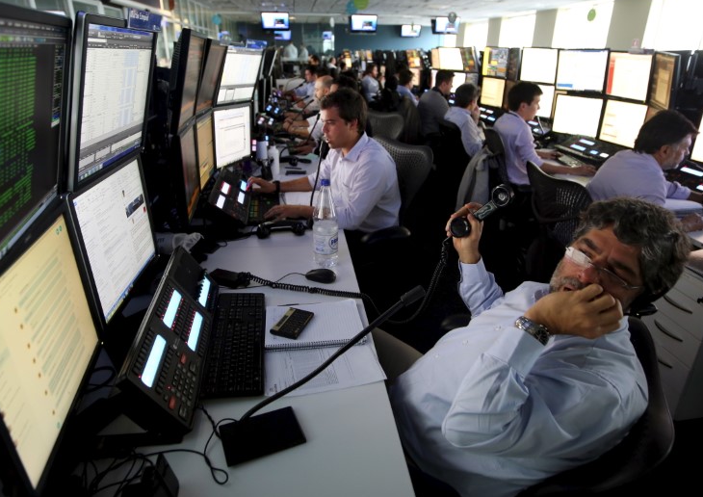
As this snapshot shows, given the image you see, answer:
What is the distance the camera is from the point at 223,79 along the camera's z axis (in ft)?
7.46

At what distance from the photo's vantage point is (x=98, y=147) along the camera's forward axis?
952mm

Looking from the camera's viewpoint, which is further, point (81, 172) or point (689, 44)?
point (689, 44)

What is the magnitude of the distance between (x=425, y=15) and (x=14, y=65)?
20469 mm

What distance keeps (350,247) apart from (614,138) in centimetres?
240

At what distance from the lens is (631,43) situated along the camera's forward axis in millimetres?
10091

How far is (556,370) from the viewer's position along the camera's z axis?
37.6 inches

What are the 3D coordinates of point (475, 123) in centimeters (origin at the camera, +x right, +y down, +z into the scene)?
(131, -133, 477)

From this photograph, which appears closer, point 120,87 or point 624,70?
point 120,87

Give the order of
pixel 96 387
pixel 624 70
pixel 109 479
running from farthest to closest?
pixel 624 70, pixel 96 387, pixel 109 479

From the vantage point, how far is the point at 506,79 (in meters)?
5.12

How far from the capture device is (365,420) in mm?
972

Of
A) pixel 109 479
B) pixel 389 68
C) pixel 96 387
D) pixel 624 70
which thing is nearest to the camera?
pixel 109 479

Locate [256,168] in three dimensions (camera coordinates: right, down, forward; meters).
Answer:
(-0.64, -0.54, 2.98)

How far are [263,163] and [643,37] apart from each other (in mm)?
10891

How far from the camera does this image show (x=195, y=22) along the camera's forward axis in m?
15.3

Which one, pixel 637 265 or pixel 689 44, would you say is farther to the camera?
pixel 689 44

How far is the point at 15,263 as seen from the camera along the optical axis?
62 centimetres

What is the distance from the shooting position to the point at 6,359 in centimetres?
58

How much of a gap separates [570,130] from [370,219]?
7.99ft

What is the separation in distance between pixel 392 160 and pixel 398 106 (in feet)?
12.7

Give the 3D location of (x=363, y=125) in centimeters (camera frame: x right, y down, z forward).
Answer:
(6, -68, 245)

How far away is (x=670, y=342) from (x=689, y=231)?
53 centimetres
